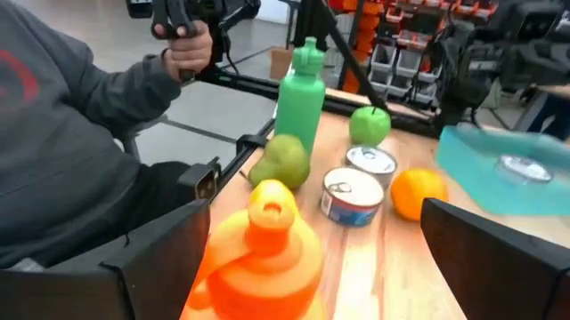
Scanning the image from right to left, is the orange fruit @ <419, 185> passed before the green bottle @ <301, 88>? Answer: yes
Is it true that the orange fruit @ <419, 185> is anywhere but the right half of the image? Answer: no
